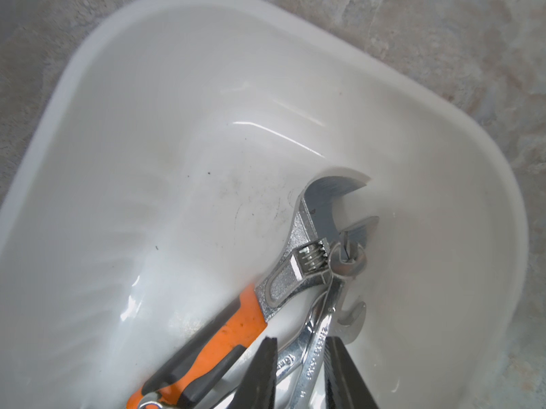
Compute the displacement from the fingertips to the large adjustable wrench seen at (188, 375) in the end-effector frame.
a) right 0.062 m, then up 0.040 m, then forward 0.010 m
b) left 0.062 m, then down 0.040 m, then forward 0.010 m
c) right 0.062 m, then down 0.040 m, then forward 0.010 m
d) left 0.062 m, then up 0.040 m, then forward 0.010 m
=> b
